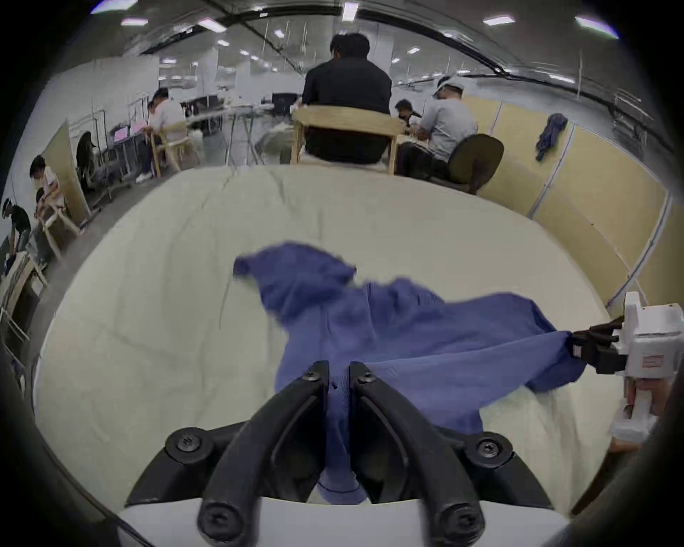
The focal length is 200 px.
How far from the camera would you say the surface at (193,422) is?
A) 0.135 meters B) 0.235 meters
A) 0.135 meters
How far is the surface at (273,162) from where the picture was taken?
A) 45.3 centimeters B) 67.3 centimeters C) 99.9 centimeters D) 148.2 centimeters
D) 148.2 centimeters
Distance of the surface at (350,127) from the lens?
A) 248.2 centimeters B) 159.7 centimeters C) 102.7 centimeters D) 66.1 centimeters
D) 66.1 centimeters
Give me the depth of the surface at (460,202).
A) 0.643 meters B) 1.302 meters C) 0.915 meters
A) 0.643 meters
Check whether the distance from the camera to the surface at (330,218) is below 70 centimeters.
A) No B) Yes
B) Yes
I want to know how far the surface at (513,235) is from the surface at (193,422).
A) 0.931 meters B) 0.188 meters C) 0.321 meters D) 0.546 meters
A) 0.931 meters
